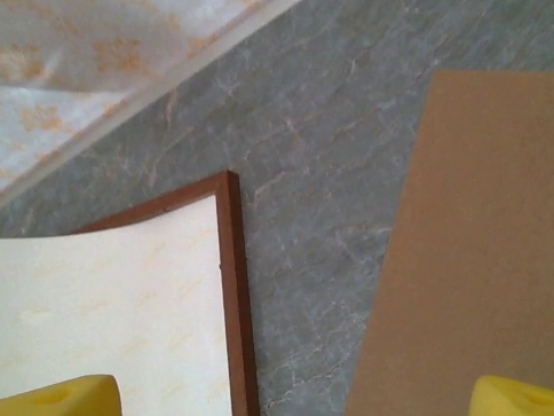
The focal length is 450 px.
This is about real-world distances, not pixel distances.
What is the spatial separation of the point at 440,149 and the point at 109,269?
34.4 centimetres

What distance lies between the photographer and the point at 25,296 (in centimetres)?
53.7

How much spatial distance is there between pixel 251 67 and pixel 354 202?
0.559 ft

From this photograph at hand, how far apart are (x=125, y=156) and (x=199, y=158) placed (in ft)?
0.373

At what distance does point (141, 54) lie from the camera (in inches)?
18.60

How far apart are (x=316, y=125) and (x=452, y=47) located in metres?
0.112

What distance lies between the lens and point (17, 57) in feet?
1.477

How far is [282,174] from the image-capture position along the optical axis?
36.6 centimetres

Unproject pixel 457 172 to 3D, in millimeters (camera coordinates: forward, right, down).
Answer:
(284, 116, -23)

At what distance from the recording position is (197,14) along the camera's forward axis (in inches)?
17.27

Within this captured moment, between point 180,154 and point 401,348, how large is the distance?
27.6 cm

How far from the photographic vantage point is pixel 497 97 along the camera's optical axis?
11.00 inches

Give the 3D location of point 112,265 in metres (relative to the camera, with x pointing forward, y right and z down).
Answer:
(0.463, -0.169, 0.059)

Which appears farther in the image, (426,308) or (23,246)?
(23,246)

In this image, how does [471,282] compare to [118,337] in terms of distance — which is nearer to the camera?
[471,282]

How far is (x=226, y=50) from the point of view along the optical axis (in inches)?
17.13

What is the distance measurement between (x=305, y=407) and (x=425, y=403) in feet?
0.289

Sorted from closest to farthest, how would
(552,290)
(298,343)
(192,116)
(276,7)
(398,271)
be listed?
1. (552,290)
2. (398,271)
3. (298,343)
4. (276,7)
5. (192,116)

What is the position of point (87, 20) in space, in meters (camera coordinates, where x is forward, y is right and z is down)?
(0.425, -0.174, -0.173)

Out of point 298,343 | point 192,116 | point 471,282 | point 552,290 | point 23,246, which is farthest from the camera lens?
point 23,246

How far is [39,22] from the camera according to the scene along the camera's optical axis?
1.371 ft

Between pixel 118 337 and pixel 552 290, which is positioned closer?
pixel 552 290

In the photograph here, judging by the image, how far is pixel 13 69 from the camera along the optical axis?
46.3cm
